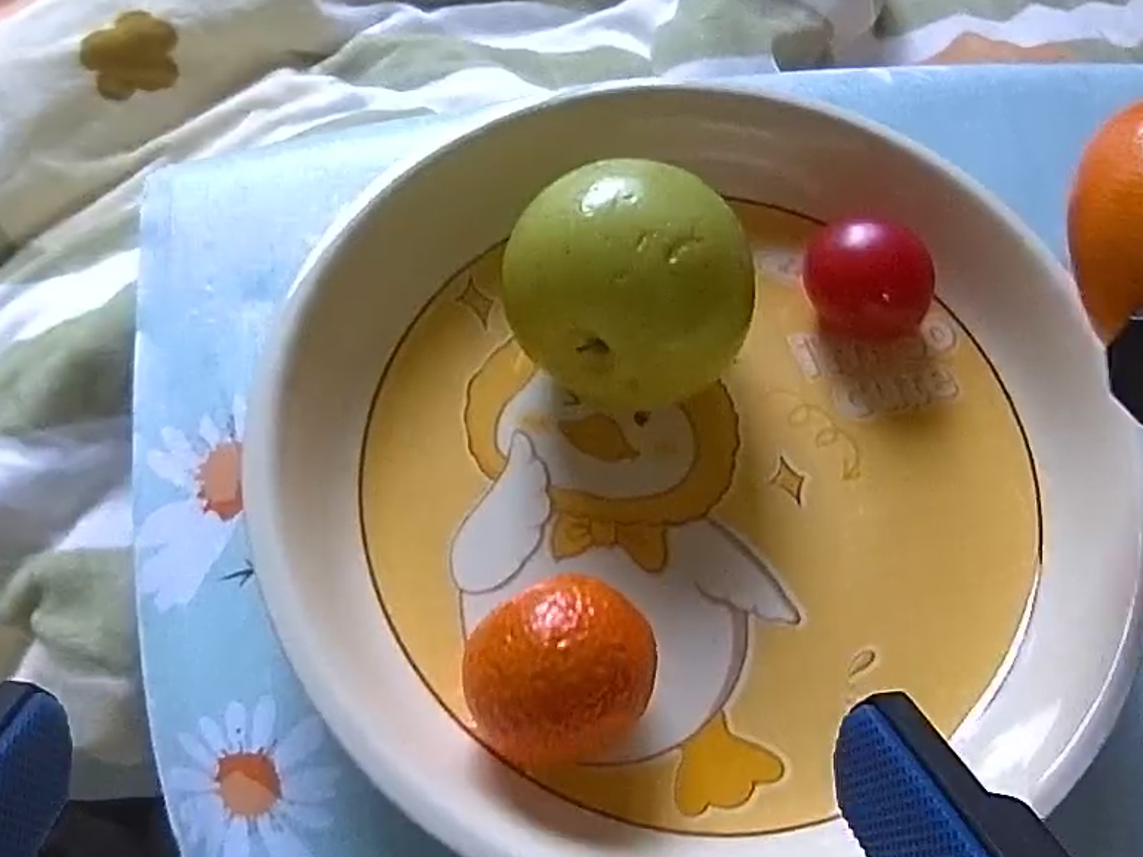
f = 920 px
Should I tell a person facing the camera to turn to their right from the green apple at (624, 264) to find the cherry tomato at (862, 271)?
no
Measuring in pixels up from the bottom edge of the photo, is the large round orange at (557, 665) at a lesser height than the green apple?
yes
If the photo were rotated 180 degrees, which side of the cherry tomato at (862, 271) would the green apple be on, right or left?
right
